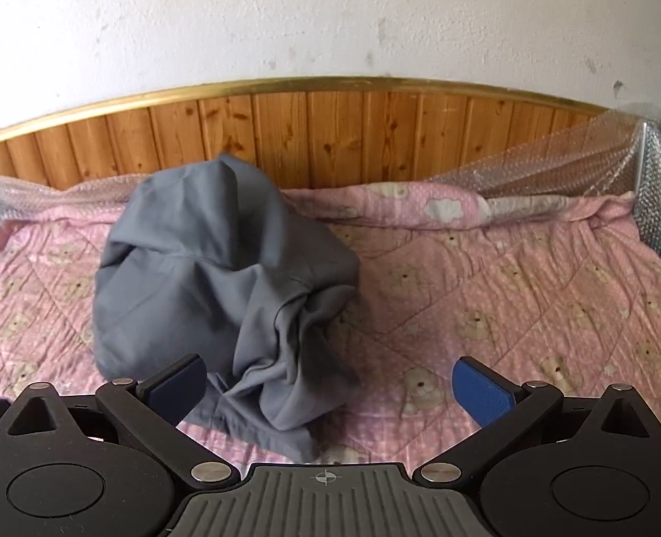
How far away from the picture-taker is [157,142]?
0.57 metres

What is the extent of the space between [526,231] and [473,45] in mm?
331

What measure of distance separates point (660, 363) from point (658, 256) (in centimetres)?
28.3

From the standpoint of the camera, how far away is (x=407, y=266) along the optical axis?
0.54 m

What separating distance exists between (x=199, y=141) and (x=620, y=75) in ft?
2.63

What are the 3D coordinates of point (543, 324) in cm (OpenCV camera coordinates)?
(28.6, 7.3, 46.4)

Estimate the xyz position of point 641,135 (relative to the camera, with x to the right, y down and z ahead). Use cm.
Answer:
(65.0, -28.8, 59.0)

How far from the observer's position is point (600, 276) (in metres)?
0.54

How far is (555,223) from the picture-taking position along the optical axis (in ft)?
2.10

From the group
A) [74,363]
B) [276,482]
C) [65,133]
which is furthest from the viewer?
[65,133]

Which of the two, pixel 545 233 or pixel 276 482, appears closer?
pixel 276 482

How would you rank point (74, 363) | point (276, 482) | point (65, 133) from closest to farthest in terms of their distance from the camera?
point (276, 482)
point (74, 363)
point (65, 133)

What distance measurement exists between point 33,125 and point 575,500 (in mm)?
803

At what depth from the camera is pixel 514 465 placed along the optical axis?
5.7 cm

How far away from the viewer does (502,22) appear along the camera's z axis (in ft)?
1.67

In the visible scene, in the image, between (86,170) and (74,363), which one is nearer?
(74,363)

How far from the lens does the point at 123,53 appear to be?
0.49 metres

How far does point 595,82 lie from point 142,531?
83.6cm

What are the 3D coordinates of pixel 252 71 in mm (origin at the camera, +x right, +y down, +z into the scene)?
(-119, -303, 537)

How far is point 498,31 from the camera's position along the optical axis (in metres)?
0.52

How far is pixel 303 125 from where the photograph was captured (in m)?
0.58

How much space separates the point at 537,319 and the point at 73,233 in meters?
0.76

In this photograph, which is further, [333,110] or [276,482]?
[333,110]
